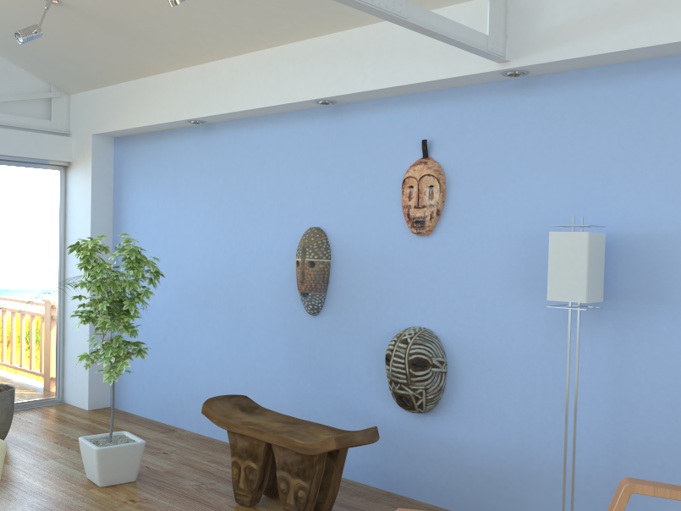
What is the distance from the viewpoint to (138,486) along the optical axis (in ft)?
13.5

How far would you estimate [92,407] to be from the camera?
5.93m

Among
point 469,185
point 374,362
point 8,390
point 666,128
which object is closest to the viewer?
point 666,128

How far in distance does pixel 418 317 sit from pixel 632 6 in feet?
5.94

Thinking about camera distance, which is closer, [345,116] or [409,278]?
[409,278]

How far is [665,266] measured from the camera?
324cm

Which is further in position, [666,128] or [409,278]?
[409,278]

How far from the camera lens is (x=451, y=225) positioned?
3935 millimetres

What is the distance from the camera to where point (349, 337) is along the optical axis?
438 centimetres

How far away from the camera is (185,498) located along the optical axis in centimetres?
395

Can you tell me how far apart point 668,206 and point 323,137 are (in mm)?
2029

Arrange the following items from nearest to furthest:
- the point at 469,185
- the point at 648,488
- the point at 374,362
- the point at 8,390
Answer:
1. the point at 648,488
2. the point at 469,185
3. the point at 374,362
4. the point at 8,390

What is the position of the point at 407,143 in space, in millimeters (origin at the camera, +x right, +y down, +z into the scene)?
(363, -611, 4123)

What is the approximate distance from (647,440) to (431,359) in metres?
1.08

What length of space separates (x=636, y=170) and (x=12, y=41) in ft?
14.4

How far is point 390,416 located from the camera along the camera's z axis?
4.18 m

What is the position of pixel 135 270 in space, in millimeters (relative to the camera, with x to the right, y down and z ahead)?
(-1163, 84, 4213)

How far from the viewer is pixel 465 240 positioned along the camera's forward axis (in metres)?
3.88

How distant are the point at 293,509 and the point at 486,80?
2311 mm

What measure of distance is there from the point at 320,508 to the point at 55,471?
65.9 inches

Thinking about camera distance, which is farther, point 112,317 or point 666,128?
point 112,317

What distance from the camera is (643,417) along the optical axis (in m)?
3.30

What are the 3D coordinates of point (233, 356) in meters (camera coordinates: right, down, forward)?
(-0.72, 0.69, 5.05)
